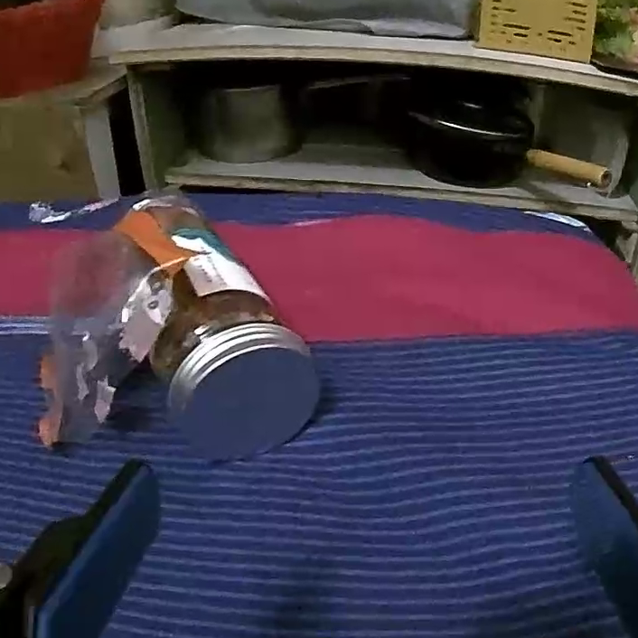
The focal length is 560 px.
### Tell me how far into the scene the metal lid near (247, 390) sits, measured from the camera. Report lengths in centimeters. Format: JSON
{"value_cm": 19.2}

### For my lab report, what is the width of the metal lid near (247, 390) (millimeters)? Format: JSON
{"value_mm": 55}

